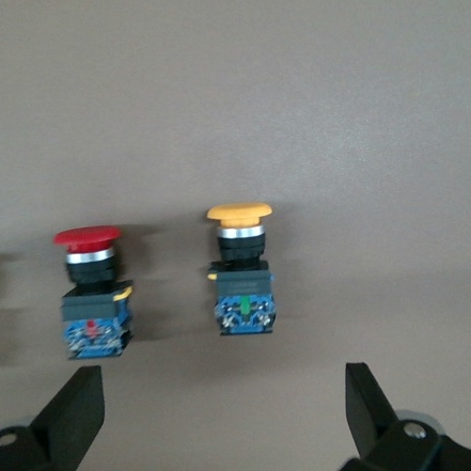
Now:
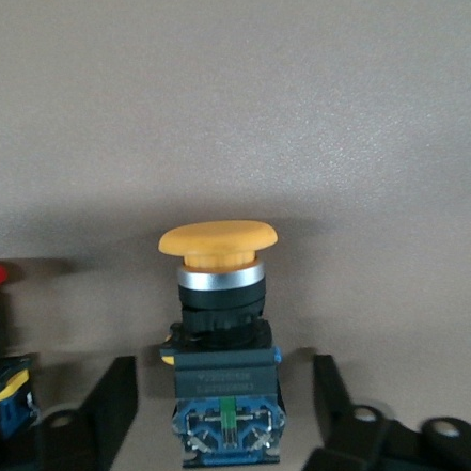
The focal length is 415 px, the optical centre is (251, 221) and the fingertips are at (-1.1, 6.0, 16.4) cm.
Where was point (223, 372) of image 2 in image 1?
[242, 282]
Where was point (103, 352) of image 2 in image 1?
[171, 279]
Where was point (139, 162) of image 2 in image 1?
[193, 169]
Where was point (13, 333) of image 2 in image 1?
[120, 268]
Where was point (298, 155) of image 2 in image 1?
[288, 165]
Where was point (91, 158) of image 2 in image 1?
[164, 167]
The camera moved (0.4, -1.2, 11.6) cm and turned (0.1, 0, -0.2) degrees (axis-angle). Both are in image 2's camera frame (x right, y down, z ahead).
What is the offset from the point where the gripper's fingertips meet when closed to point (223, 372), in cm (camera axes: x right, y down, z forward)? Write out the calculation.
In image 1: (242, 282)
Lens distortion: small
With the camera's turn undone = (242, 282) rotated by (-0.1, 0, 0.2) degrees = (242, 283)
Shift in y = 283 - 372 = -89 px
Pixels from centre = 283 - 221 = 62 px
Depth = (focal length * move down - pixels from centre * move ahead) / shift = (415 * (-1.2) - 62 * 11.6) / (-89) = (-498 - 719.2) / (-89) = -1217.2 / (-89) = 13.7 cm
Right of the camera = (x - centre x) * depth / focal length = (223 - 251) * 13.7 / 415 = -0.9 cm
Down from the camera = (y - centre y) * depth / focal length = (372 - 221) * 13.7 / 415 = 5.0 cm
Offset = (right, down, depth) - fingertips = (-0.9, 5.0, 13.7) - (-1.1, 6.0, 16.4) = (0.2, -1.0, -2.7) cm
Would closing now pinch that exact spot? maybe
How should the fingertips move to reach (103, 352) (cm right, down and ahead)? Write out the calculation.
In image 1: (171, 279)
Lens distortion: small
With the camera's turn undone = (171, 279) rotated by (-0.1, 0, 0.2) degrees = (171, 279)
Shift in y = 279 - 352 = -73 px
Pixels from centre = 279 - 221 = 58 px
Depth = (focal length * move down - pixels from centre * move ahead) / shift = (415 * (-1.2) - 58 * 11.6) / (-73) = (-498 - 672.8) / (-73) = -1170.8 / (-73) = 16.0 cm
Right of the camera = (x - centre x) * depth / focal length = (103 - 251) * 16.0 / 415 = -5.7 cm
Down from the camera = (y - centre y) * depth / focal length = (352 - 221) * 16.0 / 415 = 5.1 cm
Offset = (right, down, depth) - fingertips = (-5.7, 5.1, 16.0) - (-1.1, 6.0, 16.4) = (-4.6, -0.9, -0.4) cm
Would closing now pinch that exact spot? maybe
